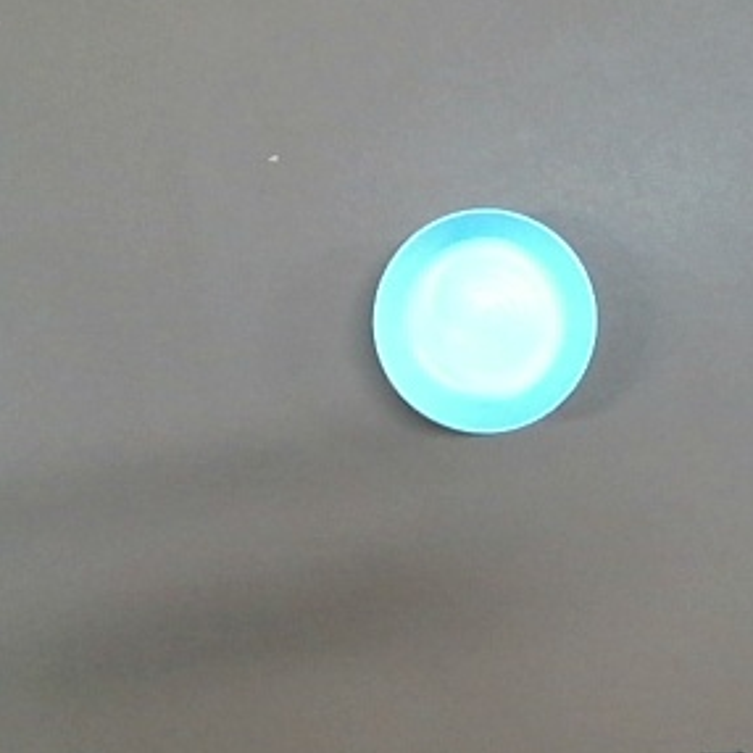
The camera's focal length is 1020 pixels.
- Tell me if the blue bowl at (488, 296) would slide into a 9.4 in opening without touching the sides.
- Yes
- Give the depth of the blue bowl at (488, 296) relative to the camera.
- Maybe 23.0 in.
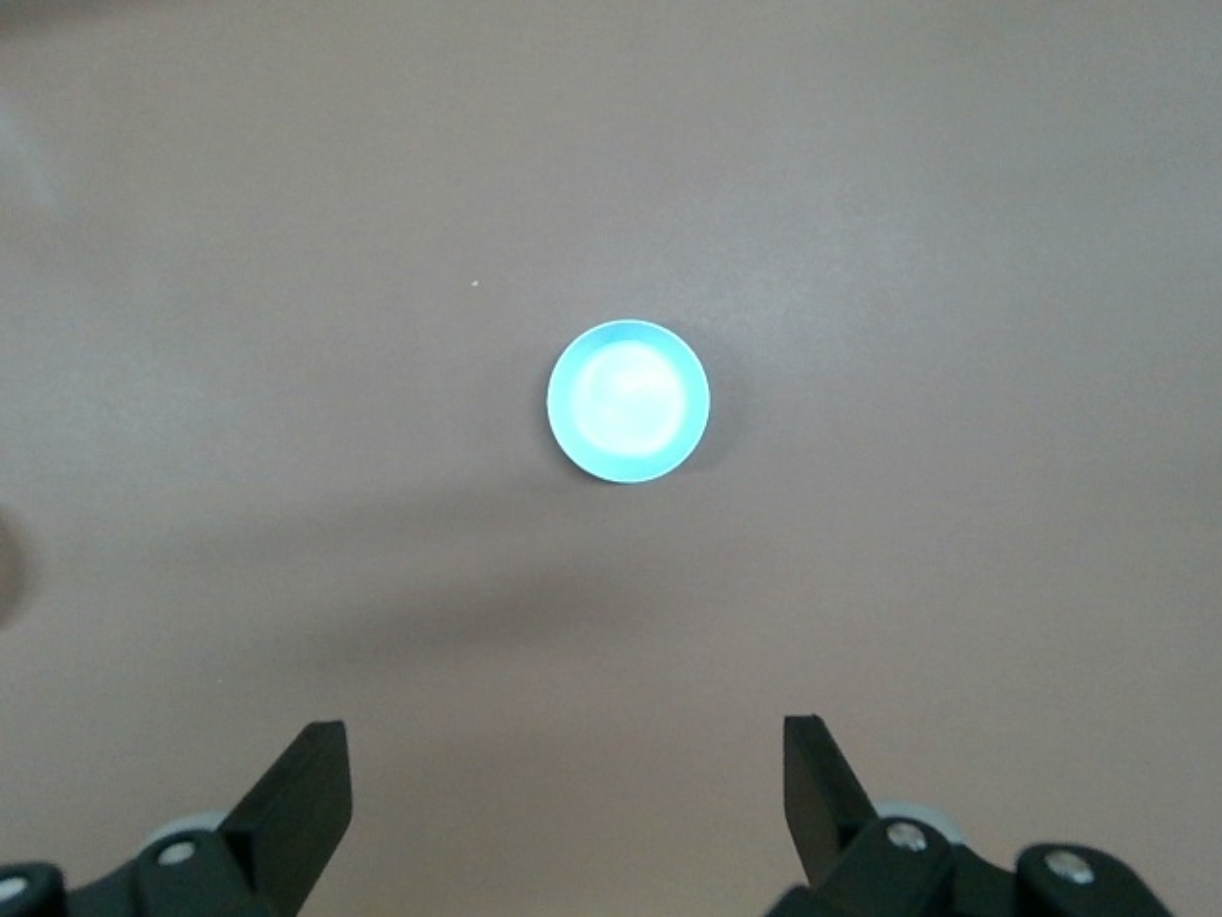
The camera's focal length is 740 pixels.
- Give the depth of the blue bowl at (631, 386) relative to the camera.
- Maybe 23.0 in.
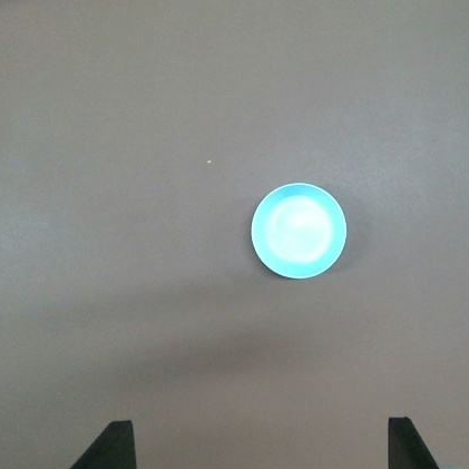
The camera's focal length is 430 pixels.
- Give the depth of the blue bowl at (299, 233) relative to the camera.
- Maybe 23.0 in.
